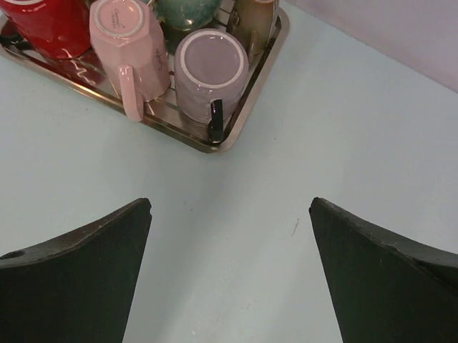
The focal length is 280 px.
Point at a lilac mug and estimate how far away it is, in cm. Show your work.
Position in the image: (210, 58)
Opposite edges: (193, 119), (223, 31)
Size in the image = √((223 − 193)² + (119 − 31)²) = 93 px
True size ≈ 11.1 cm
Depth = focal length × true size ÷ size in the image = 280 × 11.1 ÷ 93 = 33.4 cm
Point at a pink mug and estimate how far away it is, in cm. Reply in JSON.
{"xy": [127, 41], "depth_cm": 27.3}
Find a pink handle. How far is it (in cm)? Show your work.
Position in the image: (132, 100)
Opposite edges: (125, 65), (137, 121)
Size in the image = √((137 − 125)² + (121 − 65)²) = 57 px
True size ≈ 6.7 cm
Depth = focal length × true size ÷ size in the image = 280 × 6.7 ÷ 57 = 32.9 cm
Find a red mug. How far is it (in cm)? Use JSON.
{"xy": [54, 25], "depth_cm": 32.2}
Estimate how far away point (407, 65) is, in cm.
44.2
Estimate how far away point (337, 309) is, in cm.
11.4
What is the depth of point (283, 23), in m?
0.413
